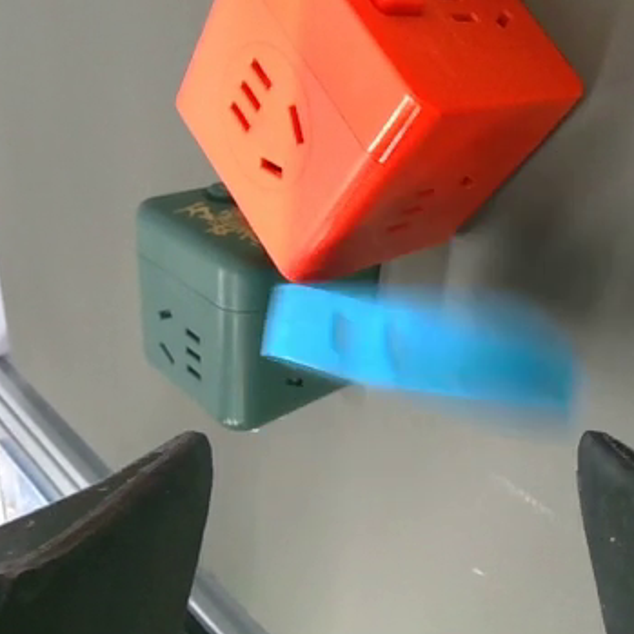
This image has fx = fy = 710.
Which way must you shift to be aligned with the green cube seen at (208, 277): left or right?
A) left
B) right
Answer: A)
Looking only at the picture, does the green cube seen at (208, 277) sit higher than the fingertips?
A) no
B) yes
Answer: B)
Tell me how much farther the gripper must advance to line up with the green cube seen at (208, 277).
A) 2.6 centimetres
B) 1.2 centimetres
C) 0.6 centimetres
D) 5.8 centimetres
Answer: D)
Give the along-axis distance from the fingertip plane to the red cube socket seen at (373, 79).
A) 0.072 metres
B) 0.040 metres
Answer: B)
